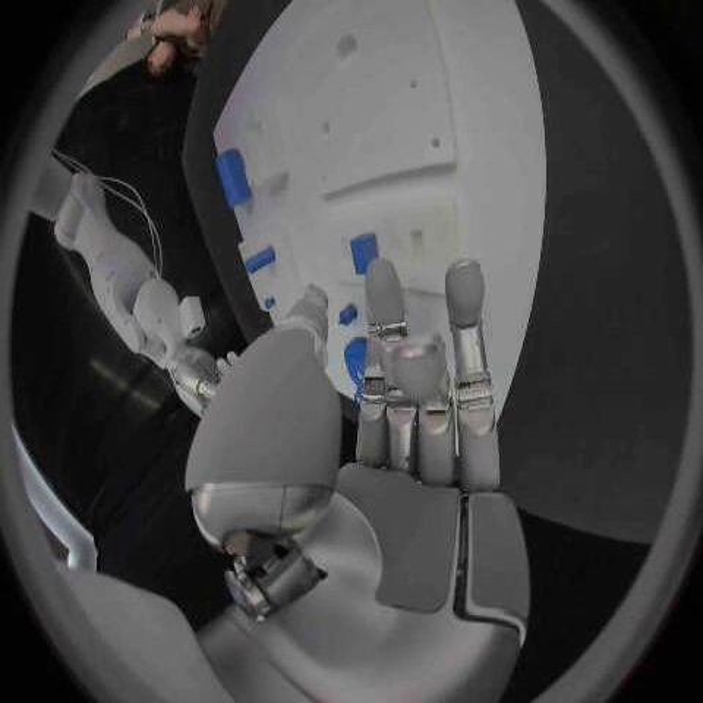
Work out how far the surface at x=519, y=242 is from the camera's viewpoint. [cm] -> 8.5 cm
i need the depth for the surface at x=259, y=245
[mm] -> 225 mm
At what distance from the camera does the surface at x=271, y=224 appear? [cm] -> 20.1 cm
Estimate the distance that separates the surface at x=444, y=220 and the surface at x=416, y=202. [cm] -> 2.1 cm
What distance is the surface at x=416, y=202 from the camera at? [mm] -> 110 mm
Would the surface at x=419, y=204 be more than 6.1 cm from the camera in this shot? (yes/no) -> Yes
